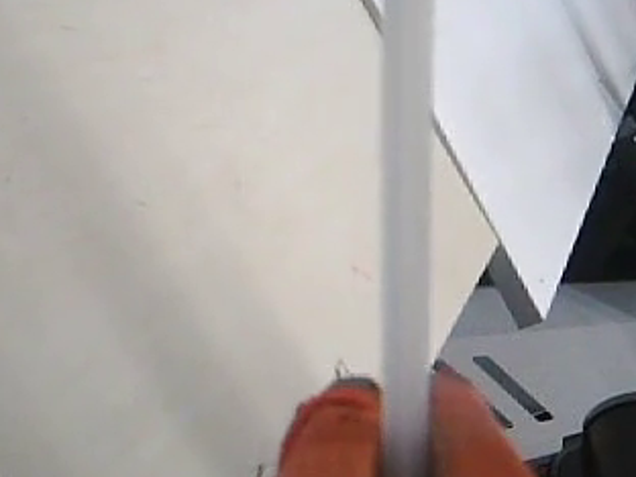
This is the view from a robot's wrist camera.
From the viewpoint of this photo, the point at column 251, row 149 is 580 mm away.
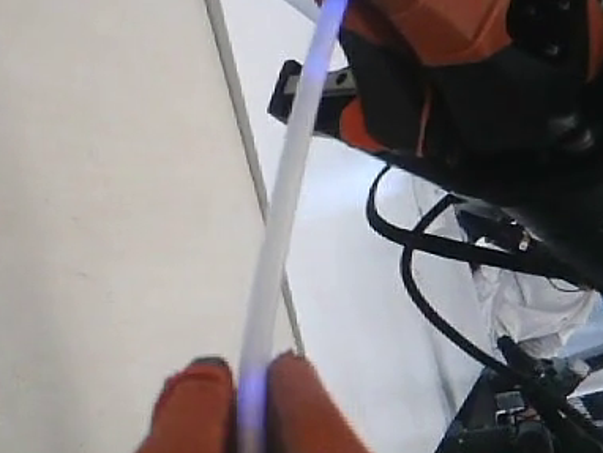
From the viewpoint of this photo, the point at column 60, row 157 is 543 mm away.
